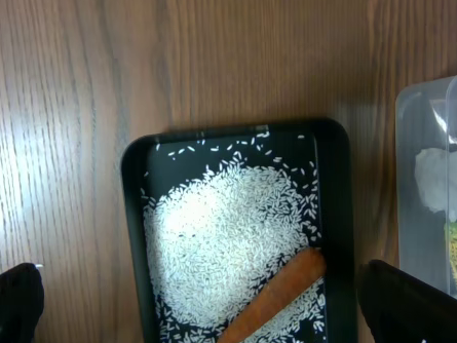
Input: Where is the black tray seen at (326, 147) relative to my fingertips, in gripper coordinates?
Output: 11.7 centimetres to the right, 4.9 centimetres down, 20.8 centimetres forward.
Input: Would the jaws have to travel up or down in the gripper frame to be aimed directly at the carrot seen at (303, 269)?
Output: Down.
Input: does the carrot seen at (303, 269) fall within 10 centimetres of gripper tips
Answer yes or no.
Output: No.
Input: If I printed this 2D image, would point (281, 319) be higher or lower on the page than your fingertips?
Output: Lower.
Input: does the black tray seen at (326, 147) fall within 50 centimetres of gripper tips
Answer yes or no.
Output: Yes.
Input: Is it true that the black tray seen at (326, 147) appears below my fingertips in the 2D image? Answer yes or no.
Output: No.
